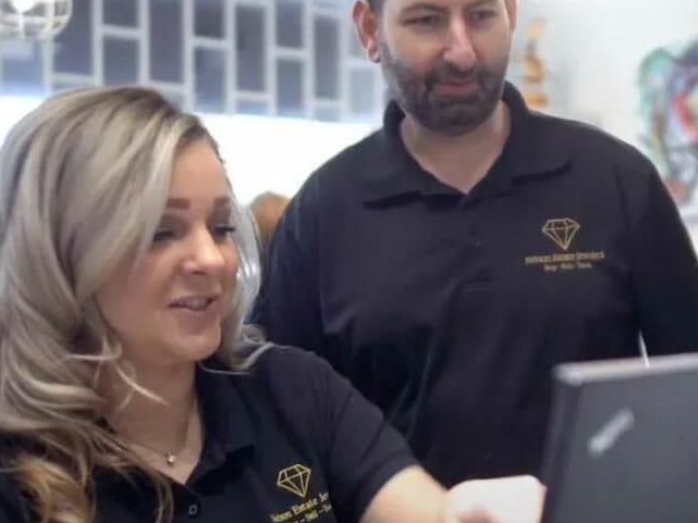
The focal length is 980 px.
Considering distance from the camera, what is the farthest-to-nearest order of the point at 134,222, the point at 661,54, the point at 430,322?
1. the point at 661,54
2. the point at 430,322
3. the point at 134,222

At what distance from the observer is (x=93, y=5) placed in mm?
3716

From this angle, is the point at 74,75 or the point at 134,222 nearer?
the point at 134,222

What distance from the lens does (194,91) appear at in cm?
388

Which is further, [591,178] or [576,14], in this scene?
[576,14]

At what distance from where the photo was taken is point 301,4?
162 inches

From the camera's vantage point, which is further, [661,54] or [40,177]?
[661,54]

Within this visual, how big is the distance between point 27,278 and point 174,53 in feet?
9.57

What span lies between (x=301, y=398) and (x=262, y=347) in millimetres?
102

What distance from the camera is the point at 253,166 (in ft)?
12.8

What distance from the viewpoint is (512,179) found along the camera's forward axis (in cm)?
149

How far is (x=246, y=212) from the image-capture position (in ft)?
4.48

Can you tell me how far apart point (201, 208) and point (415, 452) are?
539mm

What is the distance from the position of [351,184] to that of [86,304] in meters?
0.57

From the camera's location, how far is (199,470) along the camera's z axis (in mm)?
1137

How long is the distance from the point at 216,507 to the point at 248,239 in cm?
37

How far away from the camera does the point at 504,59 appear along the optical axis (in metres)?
1.45

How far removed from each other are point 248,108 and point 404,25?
2590 mm

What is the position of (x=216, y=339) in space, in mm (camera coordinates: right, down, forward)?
(-152, 90, 1128)

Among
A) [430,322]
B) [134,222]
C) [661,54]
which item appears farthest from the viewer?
[661,54]

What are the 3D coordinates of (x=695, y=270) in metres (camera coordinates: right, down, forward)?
(0.53, 0.01, 1.48)

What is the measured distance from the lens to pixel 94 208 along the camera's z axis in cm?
107

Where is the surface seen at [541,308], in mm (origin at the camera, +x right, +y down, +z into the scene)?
(280, 68, 1416)
